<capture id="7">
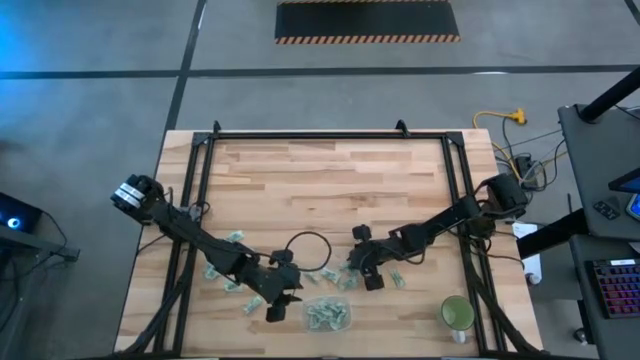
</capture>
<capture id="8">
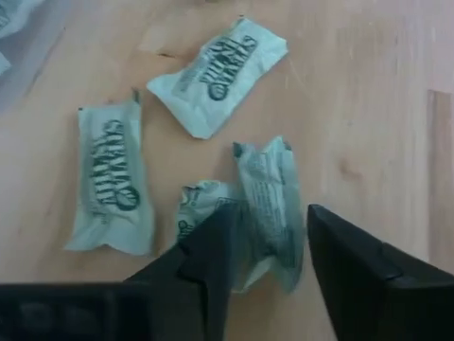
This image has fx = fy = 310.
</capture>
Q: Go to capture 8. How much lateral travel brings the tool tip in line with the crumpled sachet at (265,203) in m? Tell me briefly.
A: 0.005 m to the left, roughly.
